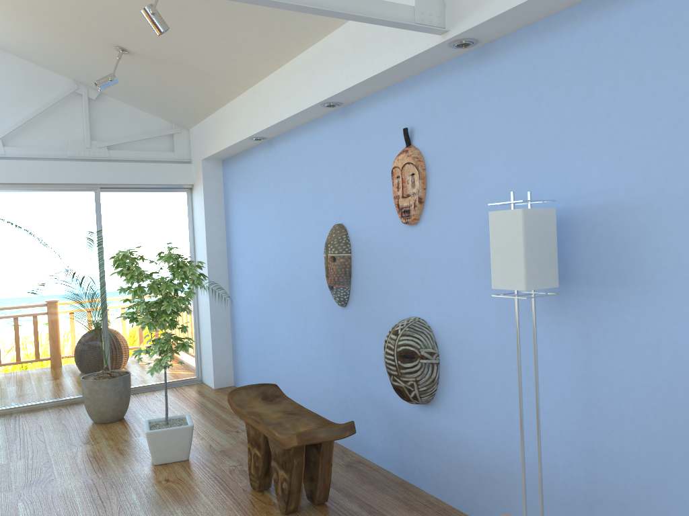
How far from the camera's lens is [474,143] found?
2.72 metres

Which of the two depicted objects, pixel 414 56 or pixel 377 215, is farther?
pixel 377 215

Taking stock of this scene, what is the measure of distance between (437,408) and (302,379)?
5.28ft

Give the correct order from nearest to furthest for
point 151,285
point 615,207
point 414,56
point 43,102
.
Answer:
point 615,207 → point 414,56 → point 151,285 → point 43,102

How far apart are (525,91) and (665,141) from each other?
0.66 m

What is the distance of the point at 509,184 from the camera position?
2.55 m

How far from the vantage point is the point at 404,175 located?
3.11 metres

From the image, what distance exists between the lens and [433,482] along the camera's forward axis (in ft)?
10.3

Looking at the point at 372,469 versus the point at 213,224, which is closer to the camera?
the point at 372,469

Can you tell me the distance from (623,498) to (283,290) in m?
2.99

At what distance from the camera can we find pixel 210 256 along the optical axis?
5716 mm

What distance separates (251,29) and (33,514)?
2.98 m

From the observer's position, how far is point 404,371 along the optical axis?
3.03 meters

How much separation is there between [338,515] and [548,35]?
2391 millimetres

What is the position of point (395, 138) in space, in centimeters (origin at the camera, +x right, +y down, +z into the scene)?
(28, -65, 325)

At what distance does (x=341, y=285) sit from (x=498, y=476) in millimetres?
1509

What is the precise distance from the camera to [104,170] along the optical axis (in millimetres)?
5524

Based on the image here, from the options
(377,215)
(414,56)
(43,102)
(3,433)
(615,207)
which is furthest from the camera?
(43,102)

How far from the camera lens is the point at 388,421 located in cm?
347

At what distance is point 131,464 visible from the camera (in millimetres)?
3812

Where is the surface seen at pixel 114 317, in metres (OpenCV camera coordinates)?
(-2.19, 0.57, 5.69)

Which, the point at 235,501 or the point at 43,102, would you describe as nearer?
the point at 235,501

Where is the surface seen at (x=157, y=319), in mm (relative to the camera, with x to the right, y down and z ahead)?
(-1178, 388, 3764)
